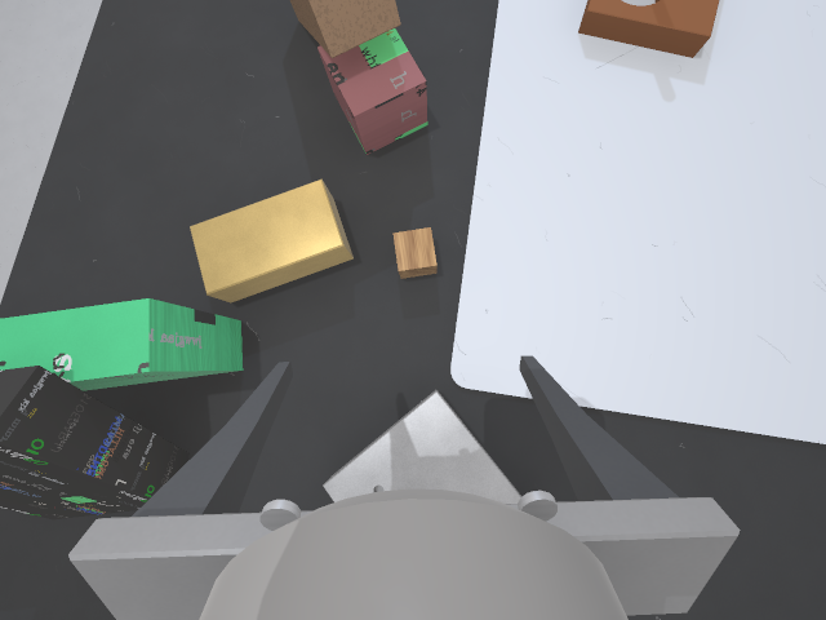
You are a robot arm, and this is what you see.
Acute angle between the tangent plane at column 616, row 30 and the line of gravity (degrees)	0°
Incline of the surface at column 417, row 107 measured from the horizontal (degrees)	90°
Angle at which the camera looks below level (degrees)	80°
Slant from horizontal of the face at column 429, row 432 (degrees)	0°
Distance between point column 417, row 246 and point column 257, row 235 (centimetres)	9 centimetres
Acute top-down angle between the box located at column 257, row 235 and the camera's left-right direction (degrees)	19°
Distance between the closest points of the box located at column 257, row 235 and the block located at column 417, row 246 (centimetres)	3 centimetres
